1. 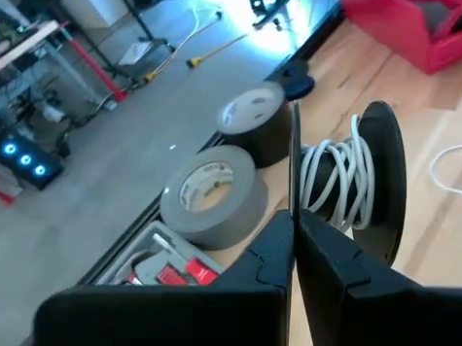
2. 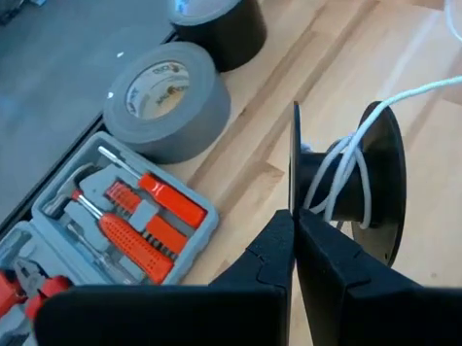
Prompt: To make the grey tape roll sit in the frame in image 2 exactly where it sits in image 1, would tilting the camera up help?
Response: Yes.

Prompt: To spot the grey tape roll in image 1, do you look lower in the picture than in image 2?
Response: Yes.

